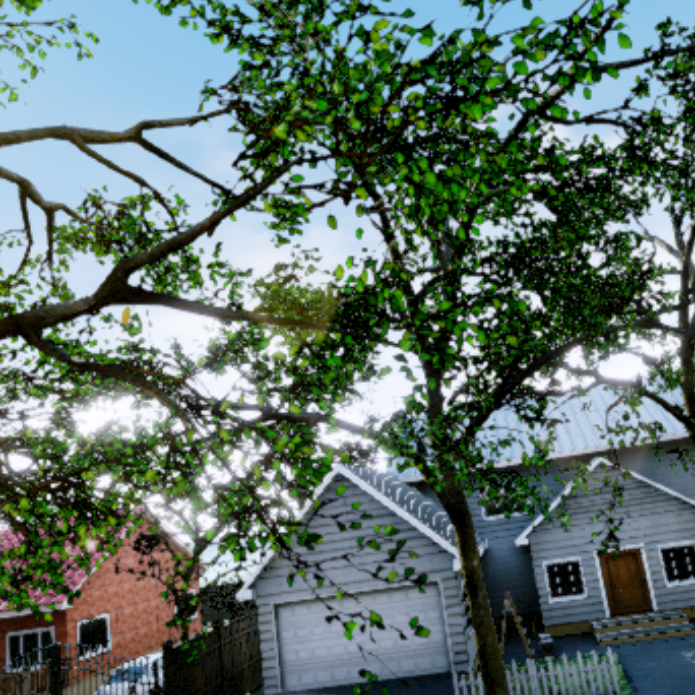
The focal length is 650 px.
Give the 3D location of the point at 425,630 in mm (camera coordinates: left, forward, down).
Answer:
(-803, 6267, 2780)

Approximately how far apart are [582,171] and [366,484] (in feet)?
35.1

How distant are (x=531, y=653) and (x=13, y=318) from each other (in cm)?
1645

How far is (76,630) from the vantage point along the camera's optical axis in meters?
25.6

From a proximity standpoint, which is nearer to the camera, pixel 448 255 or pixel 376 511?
pixel 448 255

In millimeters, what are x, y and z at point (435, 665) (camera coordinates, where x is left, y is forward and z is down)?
(-2601, 18044, 9003)

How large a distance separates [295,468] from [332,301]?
30.4 feet

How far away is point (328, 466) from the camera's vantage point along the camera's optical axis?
25.0ft

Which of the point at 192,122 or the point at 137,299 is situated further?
the point at 192,122

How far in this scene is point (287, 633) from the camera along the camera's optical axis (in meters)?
19.4

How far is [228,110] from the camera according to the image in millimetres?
11461

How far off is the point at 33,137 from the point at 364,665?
15794 millimetres

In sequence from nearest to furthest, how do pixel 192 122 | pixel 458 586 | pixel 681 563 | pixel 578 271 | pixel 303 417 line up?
pixel 192 122 → pixel 578 271 → pixel 303 417 → pixel 458 586 → pixel 681 563

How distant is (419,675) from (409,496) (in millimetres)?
6335

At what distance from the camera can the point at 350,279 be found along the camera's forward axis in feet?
20.5

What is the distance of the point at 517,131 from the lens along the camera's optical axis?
12.0 meters

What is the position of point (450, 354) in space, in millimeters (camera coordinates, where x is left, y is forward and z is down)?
(-947, 5711, 69)

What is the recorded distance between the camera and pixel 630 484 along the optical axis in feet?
72.3

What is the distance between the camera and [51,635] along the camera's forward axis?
2531 cm

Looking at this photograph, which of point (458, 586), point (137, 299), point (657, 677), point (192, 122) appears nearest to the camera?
point (137, 299)

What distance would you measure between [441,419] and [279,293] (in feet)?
17.8

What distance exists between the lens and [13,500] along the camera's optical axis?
841 cm

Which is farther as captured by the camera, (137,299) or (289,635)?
(289,635)
